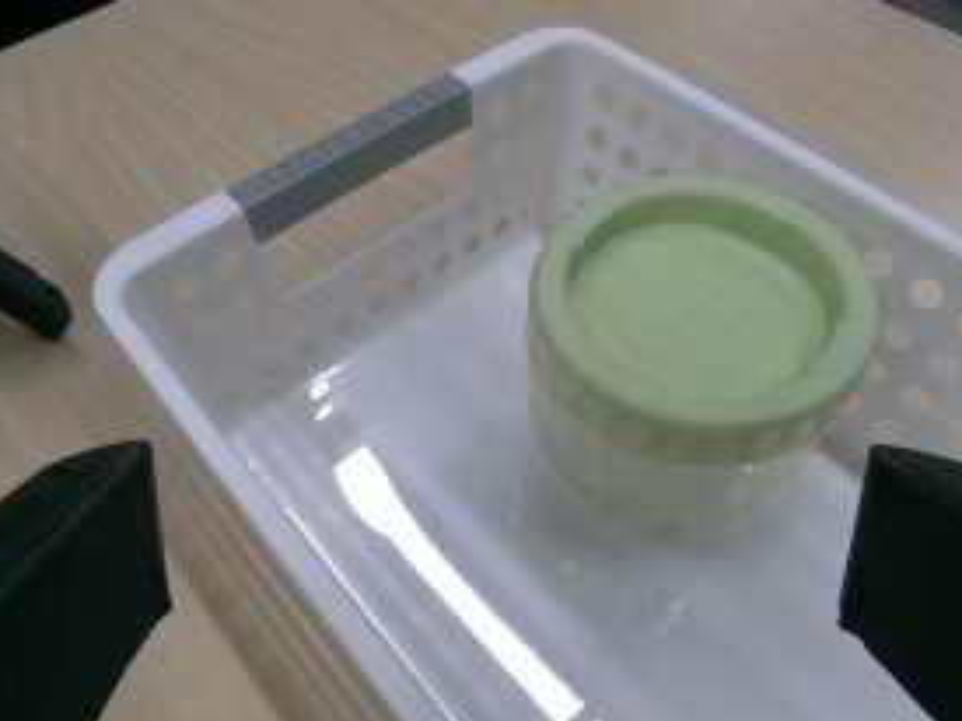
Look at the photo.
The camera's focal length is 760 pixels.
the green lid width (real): 7.5 cm
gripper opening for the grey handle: 1.5 cm
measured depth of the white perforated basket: 20.4 cm
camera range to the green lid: 18.9 cm
